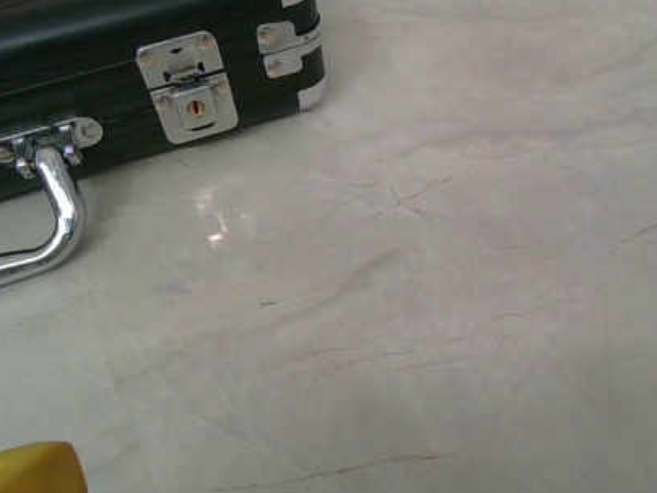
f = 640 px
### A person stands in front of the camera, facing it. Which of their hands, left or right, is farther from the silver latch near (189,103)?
Left

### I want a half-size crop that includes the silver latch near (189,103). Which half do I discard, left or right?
Right

